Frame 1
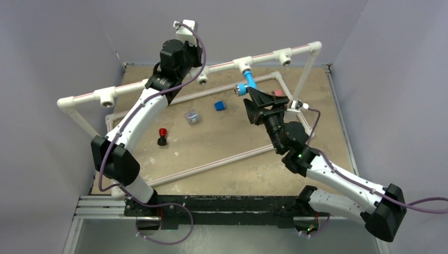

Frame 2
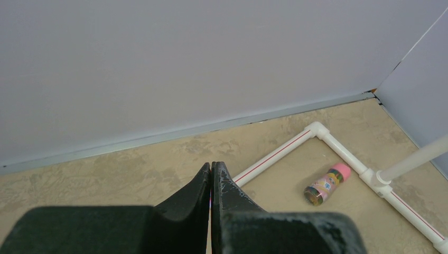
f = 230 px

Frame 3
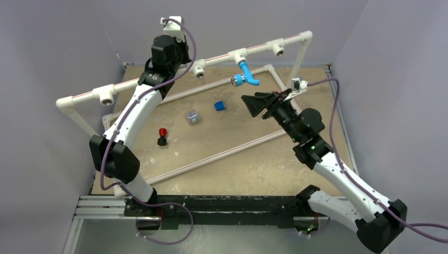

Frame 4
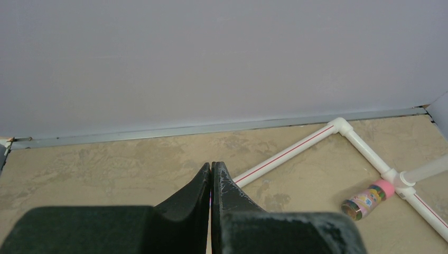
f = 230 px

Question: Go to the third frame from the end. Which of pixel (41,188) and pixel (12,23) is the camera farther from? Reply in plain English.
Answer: Pixel (41,188) is further away.

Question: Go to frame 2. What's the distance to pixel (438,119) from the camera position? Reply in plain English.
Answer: Maybe 0.618 m.

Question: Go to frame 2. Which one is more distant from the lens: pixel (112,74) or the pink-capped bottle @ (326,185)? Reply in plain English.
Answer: Probably the pink-capped bottle @ (326,185).

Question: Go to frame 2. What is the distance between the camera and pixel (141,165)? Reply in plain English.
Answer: I'd estimate 0.516 m.

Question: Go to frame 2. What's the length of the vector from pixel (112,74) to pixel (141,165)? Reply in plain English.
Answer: About 0.213 m, straight-line.

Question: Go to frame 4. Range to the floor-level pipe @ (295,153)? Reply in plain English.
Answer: Somewhere near 0.547 m.

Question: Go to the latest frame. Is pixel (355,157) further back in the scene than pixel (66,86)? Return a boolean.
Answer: true

